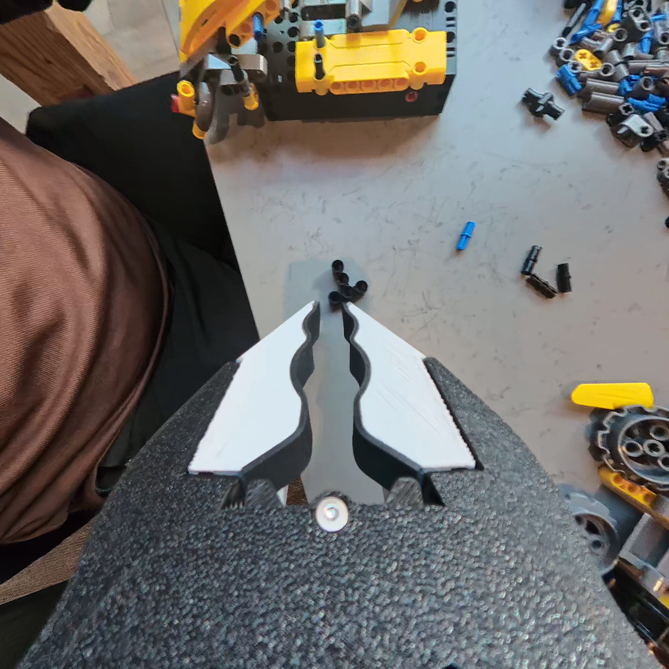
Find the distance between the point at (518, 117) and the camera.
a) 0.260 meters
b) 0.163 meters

b

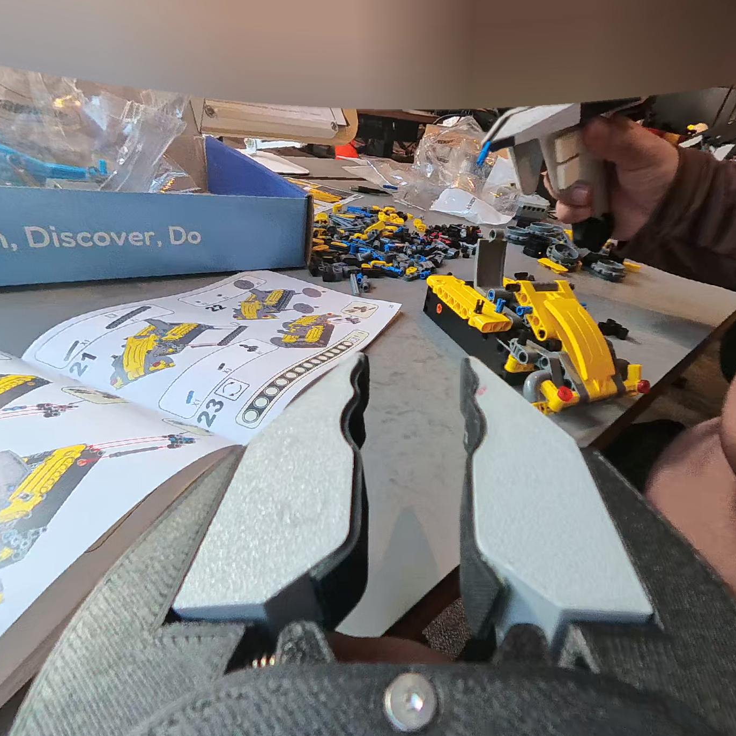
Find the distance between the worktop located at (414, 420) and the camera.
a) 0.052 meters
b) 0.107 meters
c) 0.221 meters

c

